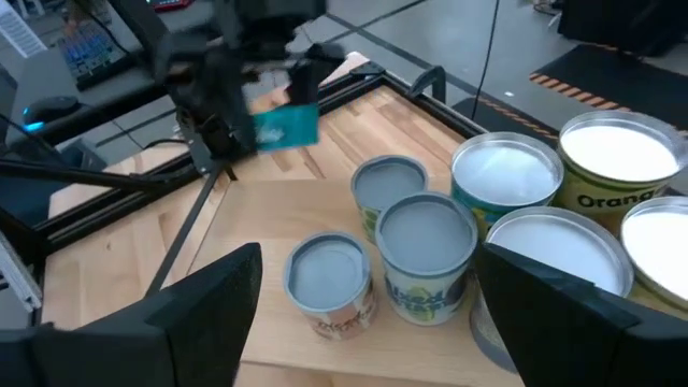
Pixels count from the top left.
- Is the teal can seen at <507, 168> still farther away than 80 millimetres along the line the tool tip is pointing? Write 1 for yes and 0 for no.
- 1
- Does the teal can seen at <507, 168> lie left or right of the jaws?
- right
